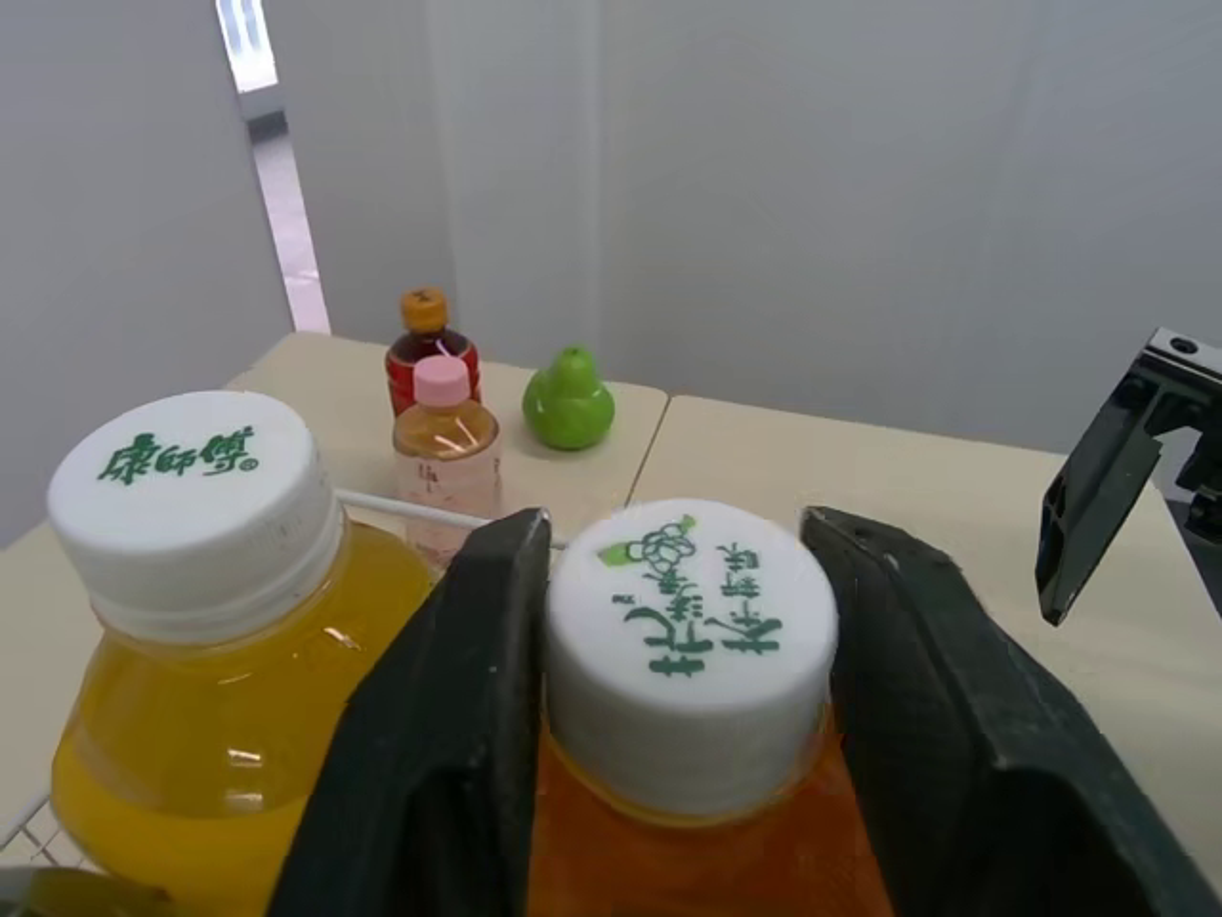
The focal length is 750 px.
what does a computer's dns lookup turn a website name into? an ip address
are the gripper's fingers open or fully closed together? open, around a white cap
Quick one: depth of the yellow drink bottle located at (189, 648)? 9.3 cm
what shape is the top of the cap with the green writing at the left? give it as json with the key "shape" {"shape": "round"}
Find the distance between the green pear located at (569, 404) and the camera. 56.3 cm
Width across the green pear located at (569, 404), please. 6.9 cm
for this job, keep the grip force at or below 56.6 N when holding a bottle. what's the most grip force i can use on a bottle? 56.6 N
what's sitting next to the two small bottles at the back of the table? a green pear
